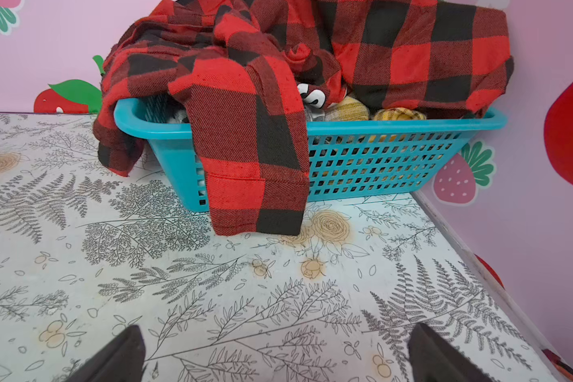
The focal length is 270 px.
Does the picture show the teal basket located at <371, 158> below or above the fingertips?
above
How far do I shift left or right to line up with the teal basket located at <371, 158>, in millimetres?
94 millimetres to the right
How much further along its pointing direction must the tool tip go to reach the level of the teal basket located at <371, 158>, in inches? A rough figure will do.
7 inches
